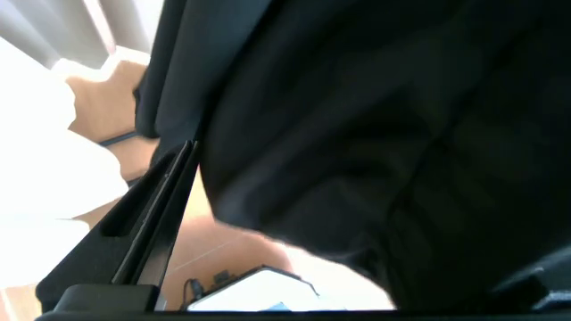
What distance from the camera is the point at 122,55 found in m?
1.065

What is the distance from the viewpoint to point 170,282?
0.944 meters

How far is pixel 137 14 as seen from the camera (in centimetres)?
87.1

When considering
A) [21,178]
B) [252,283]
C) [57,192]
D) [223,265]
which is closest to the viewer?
[21,178]

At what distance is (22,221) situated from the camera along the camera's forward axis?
1.658 feet

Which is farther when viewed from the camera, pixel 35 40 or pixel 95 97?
pixel 95 97

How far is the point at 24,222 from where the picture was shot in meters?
0.509

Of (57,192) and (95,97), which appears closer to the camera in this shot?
(57,192)

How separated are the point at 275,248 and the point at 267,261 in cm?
5.6

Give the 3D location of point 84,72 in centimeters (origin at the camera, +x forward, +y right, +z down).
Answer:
(100.8, -68.5, -30.1)

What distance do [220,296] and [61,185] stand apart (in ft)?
1.474

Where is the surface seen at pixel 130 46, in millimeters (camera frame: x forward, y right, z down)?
(1014, -526, -393)

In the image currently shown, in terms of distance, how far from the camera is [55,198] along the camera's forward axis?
0.572 meters

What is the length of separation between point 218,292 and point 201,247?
0.268 m

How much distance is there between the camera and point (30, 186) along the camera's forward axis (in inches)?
19.48

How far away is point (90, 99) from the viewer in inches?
39.79

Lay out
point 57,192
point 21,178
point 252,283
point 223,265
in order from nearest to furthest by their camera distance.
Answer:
point 21,178
point 57,192
point 252,283
point 223,265

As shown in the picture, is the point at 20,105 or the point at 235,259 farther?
the point at 235,259

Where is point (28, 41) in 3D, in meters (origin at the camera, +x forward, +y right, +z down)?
(0.811, -0.704, -0.328)

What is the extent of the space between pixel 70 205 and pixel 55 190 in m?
0.073

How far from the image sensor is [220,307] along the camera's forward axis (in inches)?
29.56

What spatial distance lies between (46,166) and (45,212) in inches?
4.19

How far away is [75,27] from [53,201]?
1.789 feet
